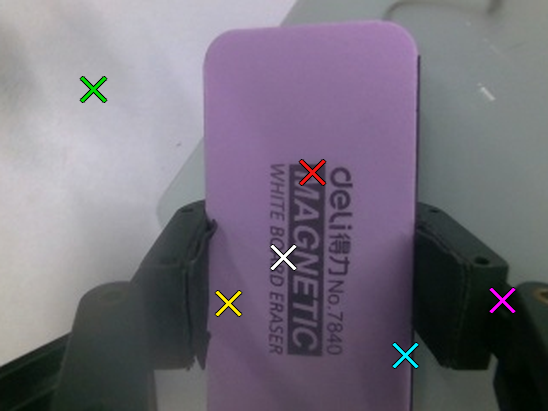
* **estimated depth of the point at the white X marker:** 8.8 cm
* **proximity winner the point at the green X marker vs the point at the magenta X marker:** the point at the magenta X marker
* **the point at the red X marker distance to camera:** 8.7 cm
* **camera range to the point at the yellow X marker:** 9.0 cm
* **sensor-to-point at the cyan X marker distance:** 8.5 cm
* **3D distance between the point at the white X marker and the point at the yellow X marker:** 1.8 cm
